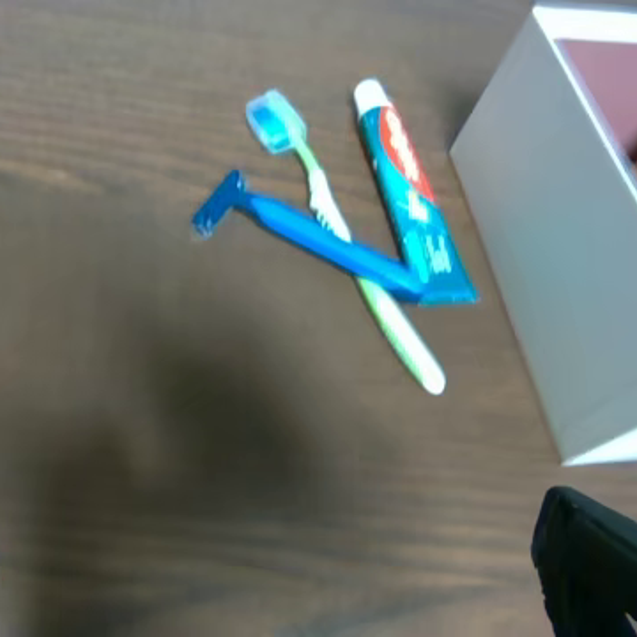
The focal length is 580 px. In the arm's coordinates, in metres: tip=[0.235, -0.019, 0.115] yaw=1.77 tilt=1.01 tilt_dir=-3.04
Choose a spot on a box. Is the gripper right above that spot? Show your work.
Box: at (629, 285)
Spot straight below the gripper: (189, 600)
Offset right in the image: about 0.147 m
Offset up in the image: about 0.099 m
Image right, in the arm's axes = (cos(yaw), sin(yaw)) = (cos(1.77), sin(1.77)) = (-0.198, 0.980)
Image up, in the arm's axes = (-sin(yaw), cos(yaw)) = (-0.980, -0.198)
Move = offset right * image right + offset up * image up = 0.147 * (-0.198, 0.980) + 0.099 * (-0.980, -0.198) = (-0.126, 0.124) m
New position = tip + move = (0.235, -0.019) + (-0.126, 0.124) = (0.109, 0.105) m
Length of the move = sqrt((-0.126)^2 + 0.124^2) = 0.177 m
Lined up (within 0.02 m)? 0.177 >= 0.02, so no
